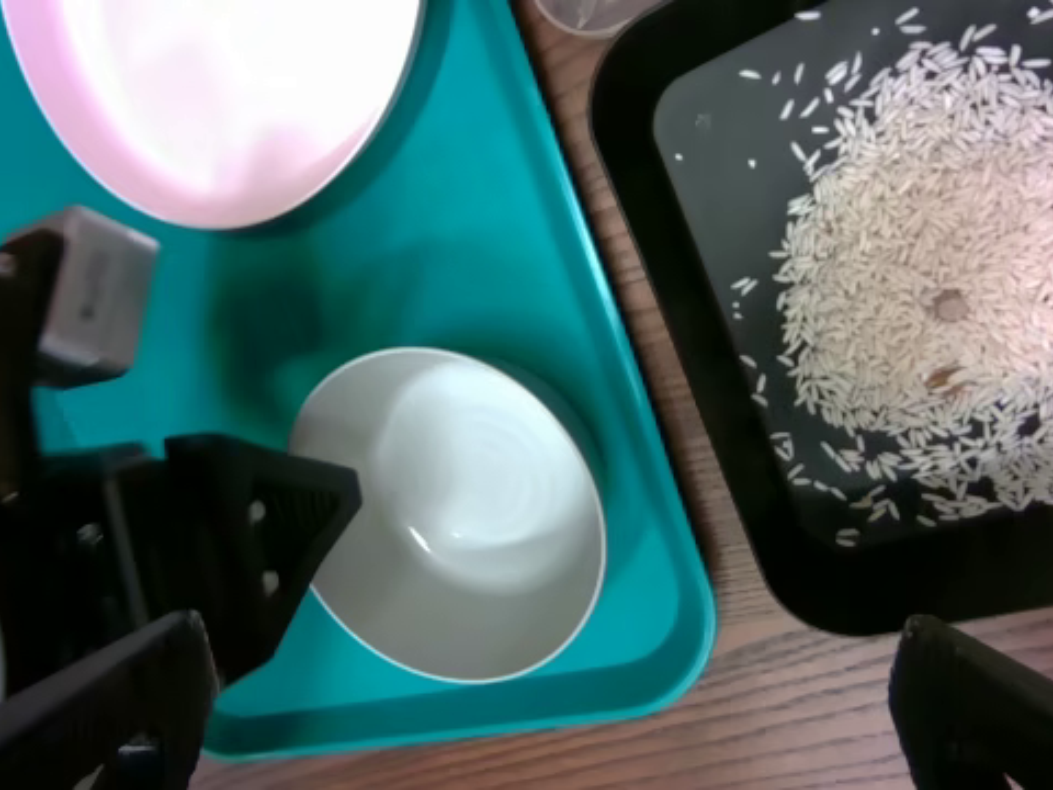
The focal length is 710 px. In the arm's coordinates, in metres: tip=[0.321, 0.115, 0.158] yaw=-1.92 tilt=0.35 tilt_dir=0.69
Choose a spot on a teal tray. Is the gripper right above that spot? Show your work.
Teal tray: pixel (435, 255)
Going straight down, the gripper lands at: (690, 390)
Error right in the image ~ -0.099 m
Error up in the image ~ 0.040 m
Image right, in the arm's axes = (cos(yaw), sin(yaw)) = (cos(-1.92), sin(-1.92)) = (-0.342, -0.940)
Image up, in the arm's axes = (-sin(yaw), cos(yaw)) = (0.940, -0.342)
Move = error right * image right + error up * image up = -0.099 * (-0.342, -0.940) + 0.040 * (0.940, -0.342) = (0.071, 0.079) m
New position = tip + move = (0.321, 0.115) + (0.071, 0.079) = (0.392, 0.194) m
Length of the move = sqrt(0.071**2 + 0.079**2) = 0.106 m
Lined up (within 0.02 m)? 0.106 >= 0.02, so no
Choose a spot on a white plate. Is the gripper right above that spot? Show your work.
White plate: pixel (216, 99)
Going straight down, the gripper lands at: (690, 390)
Error right in the image ~ -0.189 m
Error up in the image ~ 0.098 m
Image right, in the arm's axes = (cos(yaw), sin(yaw)) = (cos(-1.92), sin(-1.92)) = (-0.342, -0.940)
Image up, in the arm's axes = (-sin(yaw), cos(yaw)) = (0.940, -0.342)
Move = error right * image right + error up * image up = -0.189 * (-0.342, -0.940) + 0.098 * (0.940, -0.342) = (0.157, 0.144) m
New position = tip + move = (0.321, 0.115) + (0.157, 0.144) = (0.478, 0.259) m
Length of the move = sqrt(0.157**2 + 0.144**2) = 0.213 m
Lined up (within 0.02 m)? 0.213 >= 0.02, so no
